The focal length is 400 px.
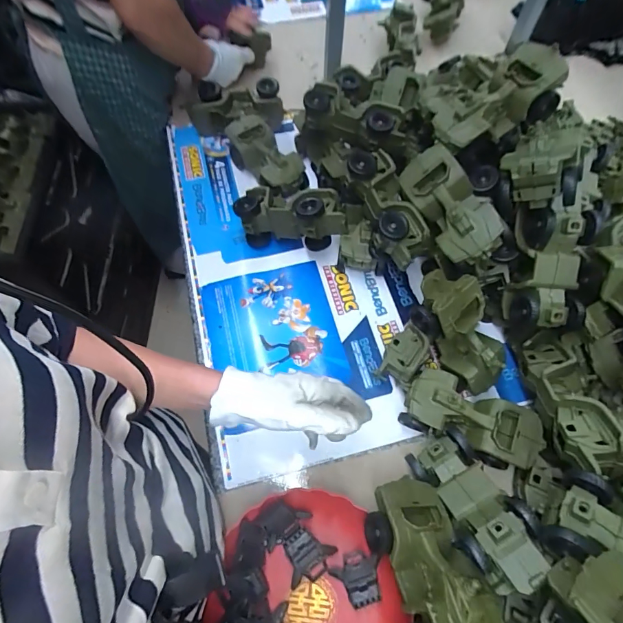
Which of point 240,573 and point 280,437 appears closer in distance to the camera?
point 240,573

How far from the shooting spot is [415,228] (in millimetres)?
577

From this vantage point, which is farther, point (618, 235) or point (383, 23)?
point (383, 23)

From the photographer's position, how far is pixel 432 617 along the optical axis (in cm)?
36.3

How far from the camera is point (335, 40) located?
35.17 inches

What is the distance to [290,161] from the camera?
68.6 centimetres

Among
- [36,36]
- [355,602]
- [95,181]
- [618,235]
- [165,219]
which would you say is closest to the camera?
[355,602]

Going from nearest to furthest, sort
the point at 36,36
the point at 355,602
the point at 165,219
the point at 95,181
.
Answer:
the point at 355,602, the point at 36,36, the point at 95,181, the point at 165,219

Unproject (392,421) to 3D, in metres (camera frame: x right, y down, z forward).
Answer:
(0.119, 0.161, 0.590)

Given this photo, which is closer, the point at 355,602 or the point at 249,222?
the point at 355,602

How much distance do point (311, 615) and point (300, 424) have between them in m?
0.272

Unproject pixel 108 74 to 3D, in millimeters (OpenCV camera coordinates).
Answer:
(-346, -403, 681)

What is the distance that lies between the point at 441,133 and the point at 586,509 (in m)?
0.480

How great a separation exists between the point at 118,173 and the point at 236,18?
1.318 ft

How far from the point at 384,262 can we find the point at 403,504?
1.154 ft

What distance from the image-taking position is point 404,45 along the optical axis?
0.899 meters

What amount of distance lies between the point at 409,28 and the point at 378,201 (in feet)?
1.961

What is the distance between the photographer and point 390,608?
1.565 ft

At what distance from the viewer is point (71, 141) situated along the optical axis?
2.881ft

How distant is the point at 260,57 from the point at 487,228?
2.132ft

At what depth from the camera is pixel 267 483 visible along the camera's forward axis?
0.551 m

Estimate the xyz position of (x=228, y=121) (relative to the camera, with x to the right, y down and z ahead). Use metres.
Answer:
(-0.159, -0.366, 0.770)

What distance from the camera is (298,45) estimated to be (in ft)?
3.054
